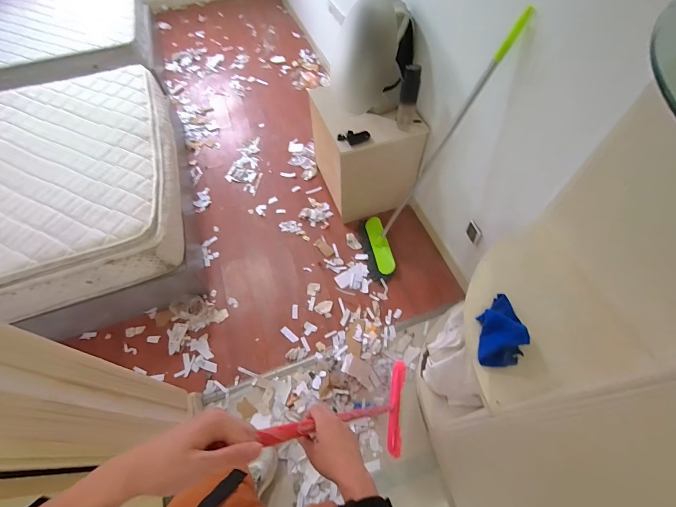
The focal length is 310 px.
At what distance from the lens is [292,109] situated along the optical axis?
2.49m

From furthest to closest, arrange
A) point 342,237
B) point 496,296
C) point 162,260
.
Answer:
point 342,237
point 162,260
point 496,296

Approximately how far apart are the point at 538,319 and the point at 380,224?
984 millimetres

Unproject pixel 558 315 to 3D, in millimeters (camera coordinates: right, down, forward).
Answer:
(661, 187, 942)

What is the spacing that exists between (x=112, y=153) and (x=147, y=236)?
676 millimetres

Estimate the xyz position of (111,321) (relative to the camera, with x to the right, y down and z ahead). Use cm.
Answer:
(-116.1, 34.9, 160.8)

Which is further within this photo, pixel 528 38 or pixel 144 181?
pixel 144 181

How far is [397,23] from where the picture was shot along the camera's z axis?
136.7cm

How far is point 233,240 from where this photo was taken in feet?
6.23

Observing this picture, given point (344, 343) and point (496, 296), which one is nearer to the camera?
point (496, 296)

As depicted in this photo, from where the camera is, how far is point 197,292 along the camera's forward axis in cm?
169.0

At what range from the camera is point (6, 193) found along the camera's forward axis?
59.67 inches

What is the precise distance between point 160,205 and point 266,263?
23.54 inches

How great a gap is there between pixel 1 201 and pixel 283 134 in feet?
5.31

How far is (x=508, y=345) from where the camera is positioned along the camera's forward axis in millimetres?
749

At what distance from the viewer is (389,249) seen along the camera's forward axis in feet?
5.74

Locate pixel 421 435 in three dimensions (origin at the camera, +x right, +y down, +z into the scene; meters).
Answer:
(0.342, 0.749, 1.294)

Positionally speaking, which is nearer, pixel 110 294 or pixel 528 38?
pixel 528 38

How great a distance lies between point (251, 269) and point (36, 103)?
1.63m

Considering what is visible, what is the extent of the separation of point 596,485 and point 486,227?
110.1 cm

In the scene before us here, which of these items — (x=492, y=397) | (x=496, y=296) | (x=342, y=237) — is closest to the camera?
(x=492, y=397)

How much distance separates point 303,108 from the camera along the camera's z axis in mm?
2463

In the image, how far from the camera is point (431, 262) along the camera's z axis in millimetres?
1747
